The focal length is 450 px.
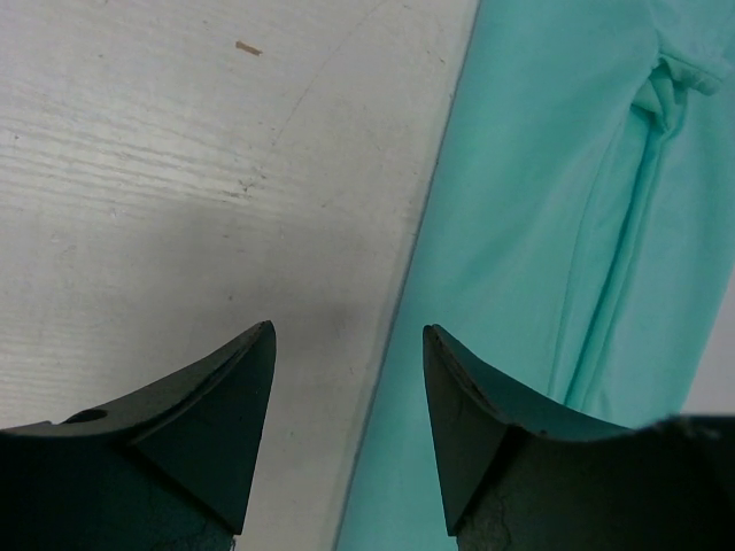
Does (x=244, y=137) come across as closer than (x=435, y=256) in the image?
Yes

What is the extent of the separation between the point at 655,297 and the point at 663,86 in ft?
0.43

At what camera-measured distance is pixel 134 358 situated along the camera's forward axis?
18.3cm

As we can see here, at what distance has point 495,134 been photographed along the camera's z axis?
0.24m

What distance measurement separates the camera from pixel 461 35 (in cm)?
22.2

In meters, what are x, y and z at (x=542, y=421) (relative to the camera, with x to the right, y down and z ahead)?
(0.028, 0.022, 0.071)

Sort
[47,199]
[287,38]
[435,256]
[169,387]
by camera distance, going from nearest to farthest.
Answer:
[169,387] → [47,199] → [287,38] → [435,256]

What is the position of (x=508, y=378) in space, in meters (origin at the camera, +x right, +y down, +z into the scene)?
(0.031, 0.021, 0.097)

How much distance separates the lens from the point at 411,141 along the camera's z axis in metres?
0.22

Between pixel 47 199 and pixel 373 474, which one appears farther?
pixel 373 474

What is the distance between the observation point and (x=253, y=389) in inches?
4.80

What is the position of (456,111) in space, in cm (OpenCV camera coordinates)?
(4.6, -8.5, 22.6)

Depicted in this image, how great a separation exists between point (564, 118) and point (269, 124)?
0.16 m

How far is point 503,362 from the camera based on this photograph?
0.26 m

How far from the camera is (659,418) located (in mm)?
313

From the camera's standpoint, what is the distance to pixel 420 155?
0.22 meters

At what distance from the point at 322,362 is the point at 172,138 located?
0.12m

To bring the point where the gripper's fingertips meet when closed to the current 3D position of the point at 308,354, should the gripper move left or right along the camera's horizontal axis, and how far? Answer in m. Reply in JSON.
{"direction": "left", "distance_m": 0.022}

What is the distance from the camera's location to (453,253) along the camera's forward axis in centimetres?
23.4

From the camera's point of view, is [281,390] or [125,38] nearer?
[125,38]

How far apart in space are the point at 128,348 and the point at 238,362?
10.0 cm

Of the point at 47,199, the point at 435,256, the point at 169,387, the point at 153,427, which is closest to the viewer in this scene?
the point at 153,427

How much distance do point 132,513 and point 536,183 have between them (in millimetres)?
242

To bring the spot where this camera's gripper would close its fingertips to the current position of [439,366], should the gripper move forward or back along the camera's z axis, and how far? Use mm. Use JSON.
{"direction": "back", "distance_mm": 32}

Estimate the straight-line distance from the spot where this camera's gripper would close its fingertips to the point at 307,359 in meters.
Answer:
0.07

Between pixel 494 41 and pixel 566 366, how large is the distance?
0.620 feet

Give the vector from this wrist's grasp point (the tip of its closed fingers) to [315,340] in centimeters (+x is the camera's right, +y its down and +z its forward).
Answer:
(-1.8, 1.1, 6.3)
